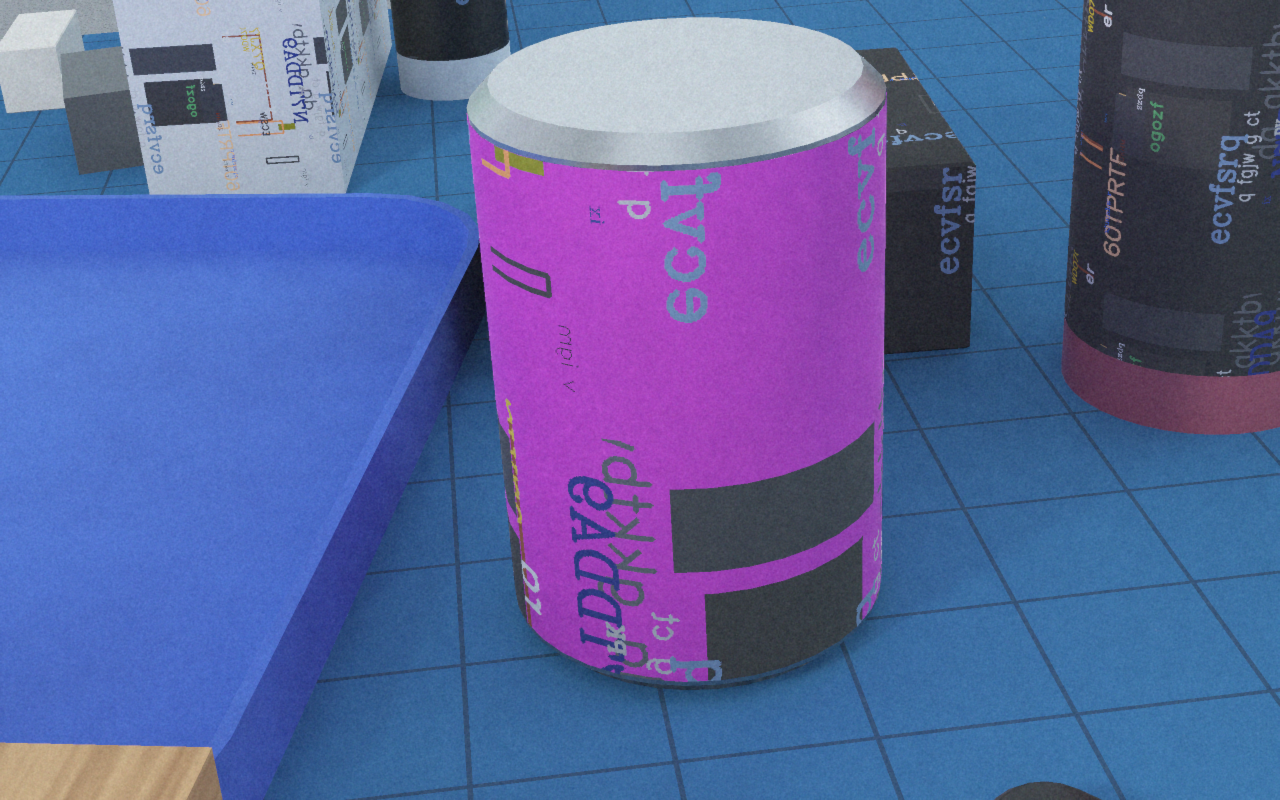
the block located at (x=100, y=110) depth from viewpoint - 605mm
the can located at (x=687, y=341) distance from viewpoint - 300mm
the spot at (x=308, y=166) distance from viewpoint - 575mm
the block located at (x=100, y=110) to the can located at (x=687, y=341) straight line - 369mm
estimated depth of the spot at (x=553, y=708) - 336mm
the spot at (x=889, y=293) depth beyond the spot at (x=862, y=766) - 134mm
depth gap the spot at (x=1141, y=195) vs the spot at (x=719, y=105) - 98mm
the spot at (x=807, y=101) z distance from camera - 297mm
